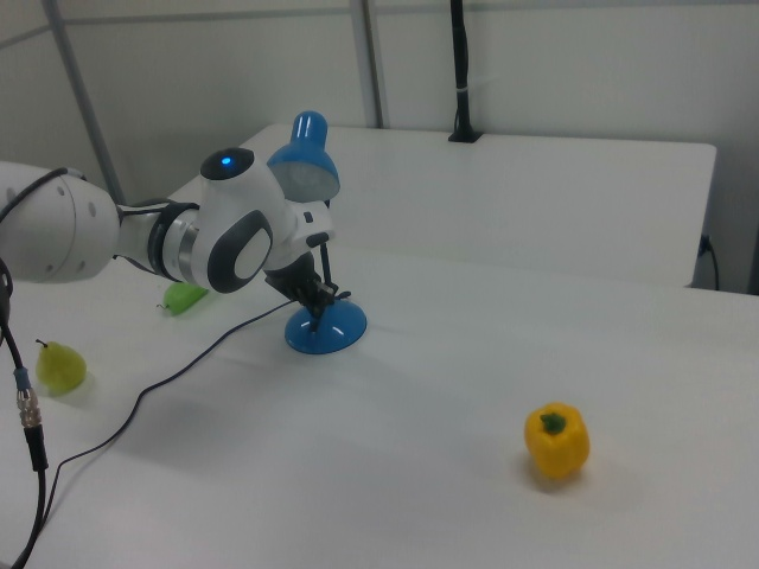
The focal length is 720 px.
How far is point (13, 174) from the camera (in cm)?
62.9
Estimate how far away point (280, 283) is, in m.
1.047
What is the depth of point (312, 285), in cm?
106.8
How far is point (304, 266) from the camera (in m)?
1.039
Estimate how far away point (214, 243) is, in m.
0.867
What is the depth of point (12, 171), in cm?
63.3
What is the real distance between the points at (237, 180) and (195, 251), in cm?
10.1
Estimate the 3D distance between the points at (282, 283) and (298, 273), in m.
0.030
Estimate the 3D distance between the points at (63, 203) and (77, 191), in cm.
2.2
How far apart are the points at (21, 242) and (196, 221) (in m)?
0.276
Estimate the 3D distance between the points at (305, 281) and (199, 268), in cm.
21.3
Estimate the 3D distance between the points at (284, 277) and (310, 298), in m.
0.091
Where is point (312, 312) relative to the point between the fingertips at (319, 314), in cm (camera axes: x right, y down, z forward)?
-1.0, -0.5, -2.3
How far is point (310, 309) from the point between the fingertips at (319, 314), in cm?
3.0
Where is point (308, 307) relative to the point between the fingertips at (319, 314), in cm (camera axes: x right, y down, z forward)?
-1.4, -1.3, -3.0
